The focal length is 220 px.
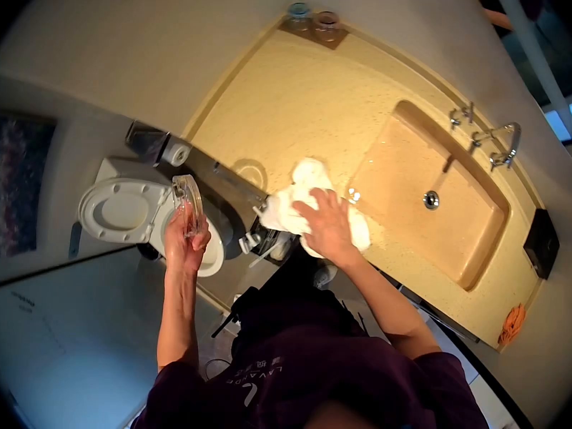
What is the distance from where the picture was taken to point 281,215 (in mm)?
478

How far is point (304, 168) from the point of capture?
1.620ft

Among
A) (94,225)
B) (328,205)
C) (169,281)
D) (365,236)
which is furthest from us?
(94,225)

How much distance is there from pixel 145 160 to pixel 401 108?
126.7 cm

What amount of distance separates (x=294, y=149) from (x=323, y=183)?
12.6 cm

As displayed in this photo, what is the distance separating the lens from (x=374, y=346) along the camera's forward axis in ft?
0.836

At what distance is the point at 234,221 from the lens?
1.380 m

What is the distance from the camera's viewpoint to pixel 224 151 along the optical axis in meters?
0.566

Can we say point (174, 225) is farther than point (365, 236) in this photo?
No

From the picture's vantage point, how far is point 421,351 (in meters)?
0.255

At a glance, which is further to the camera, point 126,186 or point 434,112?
point 126,186

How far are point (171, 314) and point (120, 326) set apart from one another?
5.653 feet

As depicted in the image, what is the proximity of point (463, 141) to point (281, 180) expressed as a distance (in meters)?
0.575

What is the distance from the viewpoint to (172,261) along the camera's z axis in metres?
0.331

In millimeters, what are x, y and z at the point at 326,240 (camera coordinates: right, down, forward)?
(82, 52, 433)

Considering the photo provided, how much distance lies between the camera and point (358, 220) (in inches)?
19.68

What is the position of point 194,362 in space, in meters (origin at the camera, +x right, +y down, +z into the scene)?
(-0.168, 0.271, 0.309)

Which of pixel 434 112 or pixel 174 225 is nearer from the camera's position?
pixel 174 225

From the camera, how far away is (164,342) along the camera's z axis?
0.311 meters

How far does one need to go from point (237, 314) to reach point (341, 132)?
1.812 feet

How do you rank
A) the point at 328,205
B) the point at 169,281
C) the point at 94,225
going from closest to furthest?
the point at 169,281 < the point at 328,205 < the point at 94,225

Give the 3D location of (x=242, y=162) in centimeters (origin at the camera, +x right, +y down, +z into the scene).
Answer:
(-11.5, -13.7, 56.2)

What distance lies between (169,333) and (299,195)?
1.312 feet
